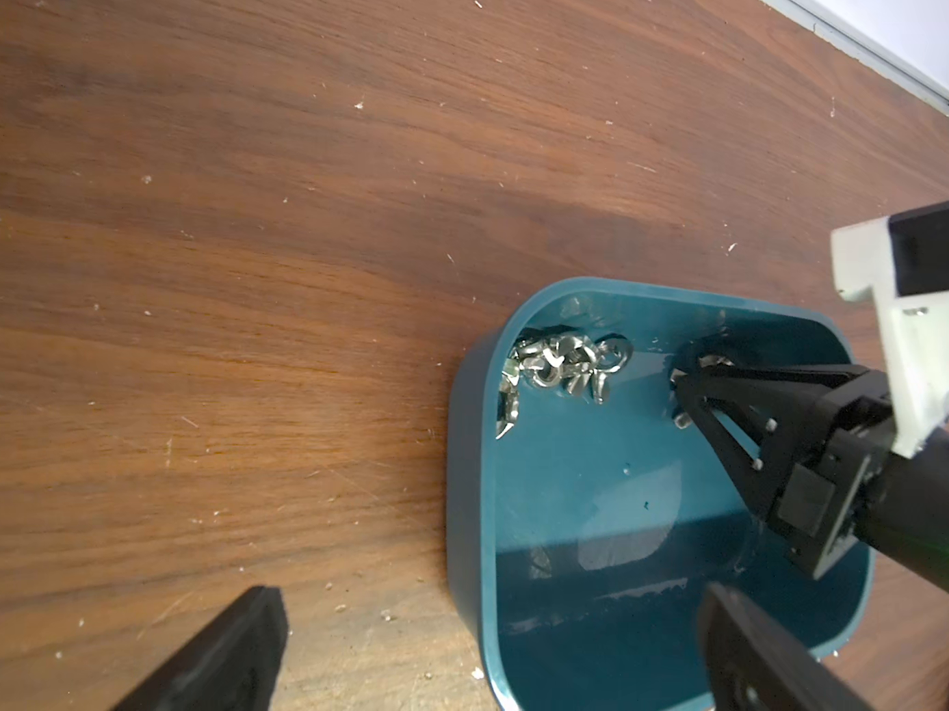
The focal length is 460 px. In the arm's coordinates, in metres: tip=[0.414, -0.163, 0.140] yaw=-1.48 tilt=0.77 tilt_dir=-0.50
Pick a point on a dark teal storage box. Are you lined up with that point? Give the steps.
Dark teal storage box: pixel (598, 518)
Where the gripper would land if lowered vertically: (355, 501)
Offset right in the image: about 0.130 m
Offset up in the image: about -0.018 m
Image right, in the arm's axes = (cos(yaw), sin(yaw)) = (cos(-1.48), sin(-1.48)) = (0.091, -0.996)
Image up, in the arm's axes = (-sin(yaw), cos(yaw)) = (0.996, 0.091)
Move = offset right * image right + offset up * image up = 0.130 * (0.091, -0.996) + (-0.018) * (0.996, 0.091) = (-0.006, -0.131) m
Target = tip + move = (0.414, -0.163) + (-0.006, -0.131) = (0.408, -0.294) m
Length of the move = sqrt((-0.006)^2 + (-0.131)^2) = 0.131 m
Lined up (within 0.02 m)? 0.131 >= 0.02, so no
